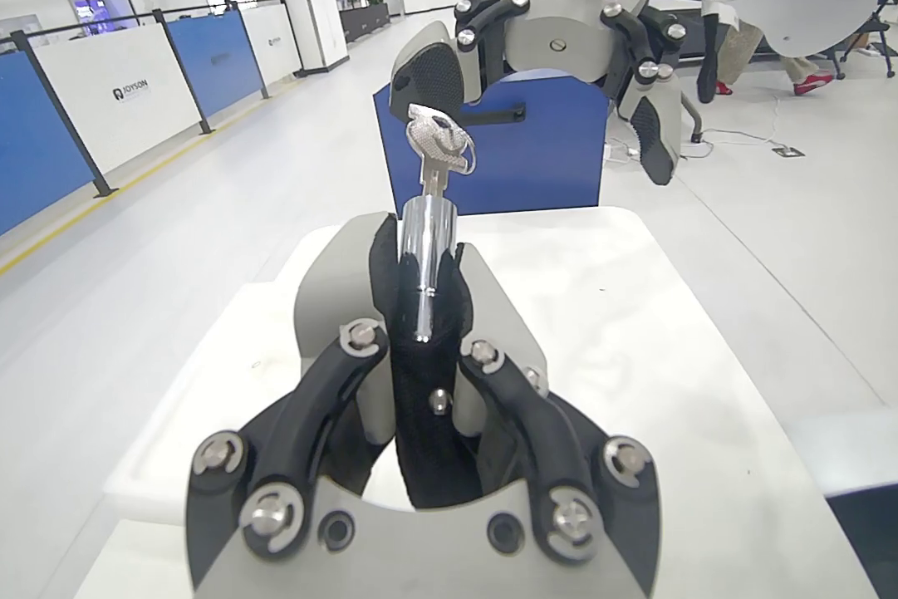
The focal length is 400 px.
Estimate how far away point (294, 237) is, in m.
2.001
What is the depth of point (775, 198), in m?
1.717
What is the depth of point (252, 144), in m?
3.549
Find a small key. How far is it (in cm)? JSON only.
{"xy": [441, 143], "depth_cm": 14.3}
